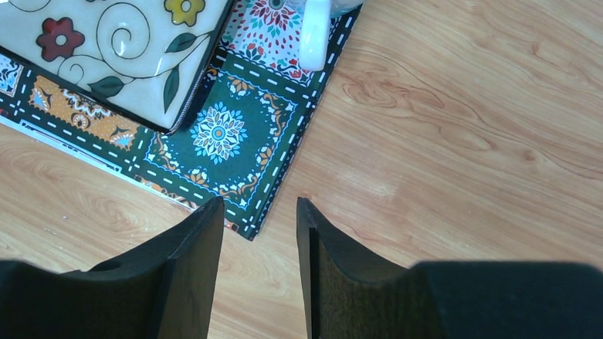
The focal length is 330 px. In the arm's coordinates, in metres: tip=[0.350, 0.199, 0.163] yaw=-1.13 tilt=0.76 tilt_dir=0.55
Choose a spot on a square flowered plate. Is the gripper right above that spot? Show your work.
Square flowered plate: pixel (115, 35)
Spot straight below the gripper: (282, 167)
Error right in the image: about -0.139 m
Error up in the image: about 0.109 m
Image right, in the arm's axes = (cos(yaw), sin(yaw)) = (cos(-1.13), sin(-1.13)) = (0.427, -0.904)
Image up, in the arm's axes = (-sin(yaw), cos(yaw)) = (0.904, 0.427)
Move = error right * image right + error up * image up = -0.139 * (0.427, -0.904) + 0.109 * (0.904, 0.427) = (0.039, 0.172) m
Goal = tip + move = (0.350, 0.199) + (0.039, 0.172) = (0.389, 0.371) m
Distance to move = sqrt(0.039^2 + 0.172^2) = 0.176 m
Lined up (within 0.02 m)? 0.176 >= 0.02, so no
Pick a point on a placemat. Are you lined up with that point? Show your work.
Placemat: pixel (226, 156)
Spot straight below the gripper: (282, 167)
Error right in the image: about -0.048 m
Error up in the image: about 0.008 m
Image right, in the arm's axes = (cos(yaw), sin(yaw)) = (cos(-1.13), sin(-1.13)) = (0.427, -0.904)
Image up, in the arm's axes = (-sin(yaw), cos(yaw)) = (0.904, 0.427)
Move = error right * image right + error up * image up = -0.048 * (0.427, -0.904) + 0.008 * (0.904, 0.427) = (-0.013, 0.047) m
Goal = tip + move = (0.350, 0.199) + (-0.013, 0.047) = (0.337, 0.246) m
Distance to move = sqrt((-0.013)^2 + 0.047^2) = 0.049 m
Lined up (within 0.02 m)? 0.049 >= 0.02, so no
